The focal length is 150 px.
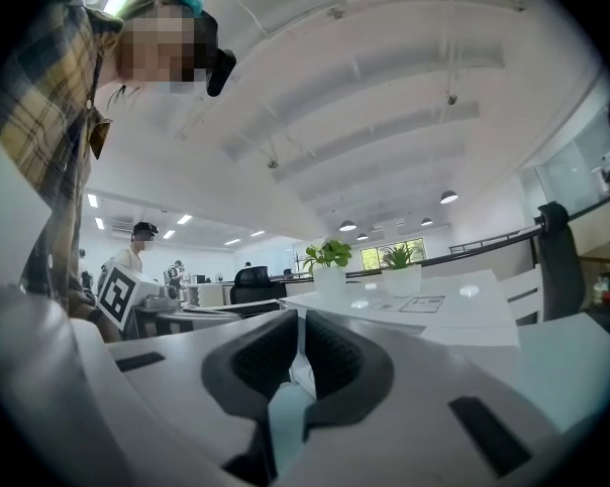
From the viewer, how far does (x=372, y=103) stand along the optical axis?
1.969 m

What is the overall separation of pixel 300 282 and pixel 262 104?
8.816 ft

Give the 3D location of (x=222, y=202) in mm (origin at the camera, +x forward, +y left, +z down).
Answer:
(2836, 1692, -842)

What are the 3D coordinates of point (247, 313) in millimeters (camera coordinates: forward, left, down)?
(346, 140, 172)

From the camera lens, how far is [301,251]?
555.8cm

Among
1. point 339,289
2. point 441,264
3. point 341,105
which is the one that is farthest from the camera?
point 341,105

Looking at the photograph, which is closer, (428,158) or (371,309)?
(371,309)

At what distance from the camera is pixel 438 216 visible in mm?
4379

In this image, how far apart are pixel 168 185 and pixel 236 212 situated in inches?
58.15

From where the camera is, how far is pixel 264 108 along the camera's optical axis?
1.930 metres

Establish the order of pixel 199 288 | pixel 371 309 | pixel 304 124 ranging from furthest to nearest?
pixel 304 124
pixel 199 288
pixel 371 309

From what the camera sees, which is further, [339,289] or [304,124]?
[304,124]

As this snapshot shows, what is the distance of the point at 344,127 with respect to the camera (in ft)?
8.396

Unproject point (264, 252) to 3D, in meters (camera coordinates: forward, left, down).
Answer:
(5.663, 1.552, 0.350)

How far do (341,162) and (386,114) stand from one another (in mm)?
1566

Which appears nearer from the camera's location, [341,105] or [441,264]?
[441,264]

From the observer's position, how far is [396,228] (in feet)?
17.629

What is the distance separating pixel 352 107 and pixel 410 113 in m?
1.247

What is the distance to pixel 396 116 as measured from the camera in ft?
7.213

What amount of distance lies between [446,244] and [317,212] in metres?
4.953

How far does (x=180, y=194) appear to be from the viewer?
209.4 centimetres

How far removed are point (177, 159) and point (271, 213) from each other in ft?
8.167

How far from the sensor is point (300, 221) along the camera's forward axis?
16.566ft
